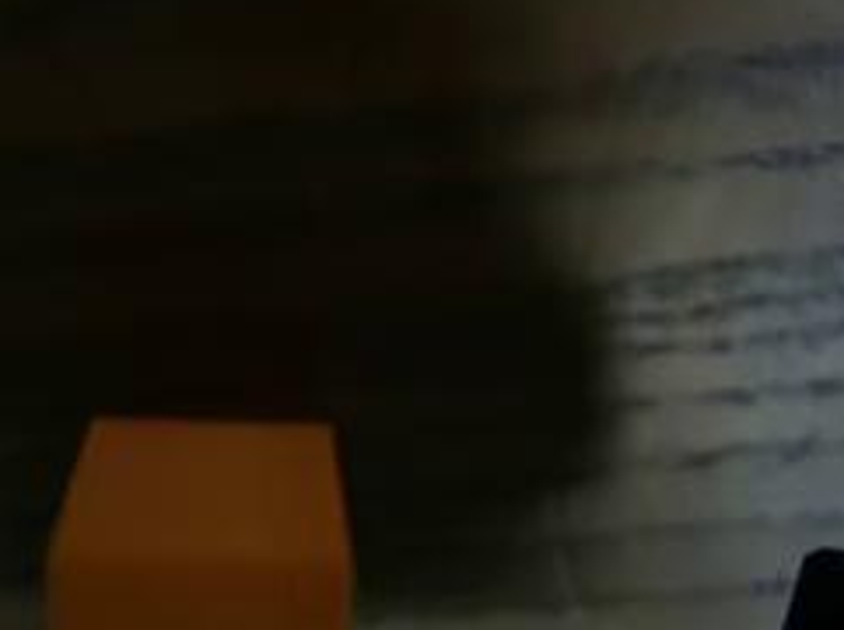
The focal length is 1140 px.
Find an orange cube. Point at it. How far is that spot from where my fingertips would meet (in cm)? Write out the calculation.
Where the fingertips would meet: pixel (279, 619), depth: about 9.6 cm
Orange cube: pixel (197, 610), depth: about 9.3 cm
Ahead = object depth - fingertip depth = 9.3 - 9.6 = -0.3 cm
Right of the fingertips: about -0.7 cm
Down from the fingertips: about -0.2 cm
Total distance = sqrt(ahead^2 + right^2 + down^2) = sqrt((-0.3)^2 + (-0.7)^2 + (-0.2)^2) = 0.8 cm
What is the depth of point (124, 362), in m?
0.117
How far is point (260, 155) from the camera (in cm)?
11.3
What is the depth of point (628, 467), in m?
0.121
